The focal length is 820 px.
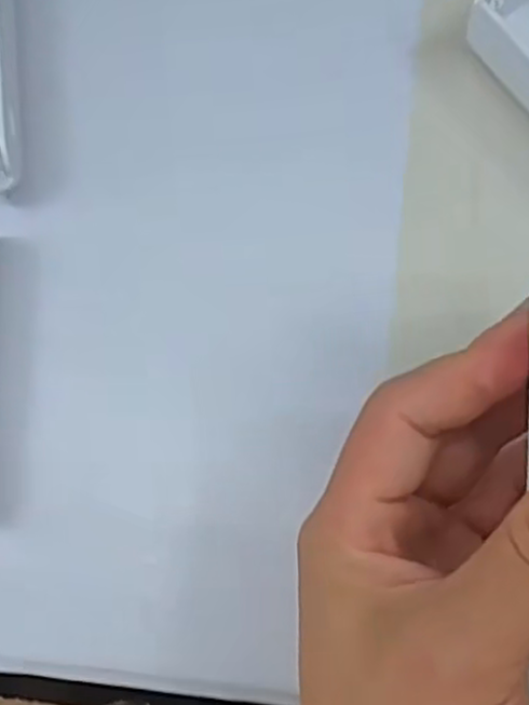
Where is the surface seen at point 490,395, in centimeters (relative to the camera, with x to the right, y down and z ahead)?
(5.4, 1.1, 20.5)

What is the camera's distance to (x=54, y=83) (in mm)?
326

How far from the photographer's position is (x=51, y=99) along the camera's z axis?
0.324 meters

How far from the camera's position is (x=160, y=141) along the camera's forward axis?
325mm

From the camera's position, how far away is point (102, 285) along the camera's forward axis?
312 mm

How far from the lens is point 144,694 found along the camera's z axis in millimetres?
278

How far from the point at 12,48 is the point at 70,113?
0.034m

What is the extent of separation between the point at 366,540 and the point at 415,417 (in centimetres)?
3.4

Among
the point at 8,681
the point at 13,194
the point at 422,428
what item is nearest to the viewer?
the point at 422,428

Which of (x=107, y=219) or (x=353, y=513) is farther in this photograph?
(x=107, y=219)

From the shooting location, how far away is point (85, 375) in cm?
30.3

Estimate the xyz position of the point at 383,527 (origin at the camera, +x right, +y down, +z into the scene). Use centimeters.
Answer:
(3.1, 4.5, 21.1)

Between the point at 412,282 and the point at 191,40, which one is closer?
the point at 412,282

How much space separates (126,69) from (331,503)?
0.653 feet

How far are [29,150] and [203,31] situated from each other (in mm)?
81

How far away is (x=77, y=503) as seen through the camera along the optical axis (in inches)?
11.43

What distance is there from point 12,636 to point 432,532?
156 mm

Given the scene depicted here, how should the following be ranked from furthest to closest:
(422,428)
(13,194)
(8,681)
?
1. (13,194)
2. (8,681)
3. (422,428)

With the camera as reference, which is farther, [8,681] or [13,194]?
[13,194]

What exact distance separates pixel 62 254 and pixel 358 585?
0.176 m

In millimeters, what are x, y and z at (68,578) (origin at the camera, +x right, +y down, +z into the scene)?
(-71, 82, 284)

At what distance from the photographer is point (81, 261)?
1.024ft

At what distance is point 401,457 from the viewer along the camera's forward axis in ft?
0.687
